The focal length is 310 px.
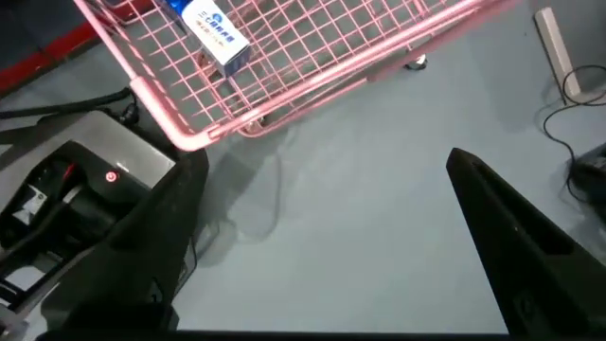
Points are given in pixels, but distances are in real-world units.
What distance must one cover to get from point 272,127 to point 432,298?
2.655 ft

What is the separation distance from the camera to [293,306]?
1061 millimetres

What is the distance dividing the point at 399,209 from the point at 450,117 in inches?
13.68

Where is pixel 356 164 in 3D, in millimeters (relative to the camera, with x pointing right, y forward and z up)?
(199, 1019, 32)

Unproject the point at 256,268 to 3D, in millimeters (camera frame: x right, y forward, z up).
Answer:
(-131, 1040, -313)

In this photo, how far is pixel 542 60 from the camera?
101.1 centimetres

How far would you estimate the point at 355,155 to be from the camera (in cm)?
101.6

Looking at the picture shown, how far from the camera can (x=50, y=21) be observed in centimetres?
84.0

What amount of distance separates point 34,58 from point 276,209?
0.820 m

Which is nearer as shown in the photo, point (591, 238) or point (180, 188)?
point (180, 188)

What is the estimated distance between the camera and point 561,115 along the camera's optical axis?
1.031 m

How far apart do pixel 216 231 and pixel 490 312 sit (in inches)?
39.50

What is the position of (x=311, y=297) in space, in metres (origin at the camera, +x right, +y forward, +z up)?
(0.053, 1.062, -0.420)

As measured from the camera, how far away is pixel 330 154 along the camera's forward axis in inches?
39.84

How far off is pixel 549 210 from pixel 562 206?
0.157 feet

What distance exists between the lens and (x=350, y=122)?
100.4 centimetres

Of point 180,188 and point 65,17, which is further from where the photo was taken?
point 65,17

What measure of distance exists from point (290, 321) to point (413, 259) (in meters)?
0.472

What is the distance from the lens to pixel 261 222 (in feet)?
3.363

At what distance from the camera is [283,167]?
100.9 centimetres
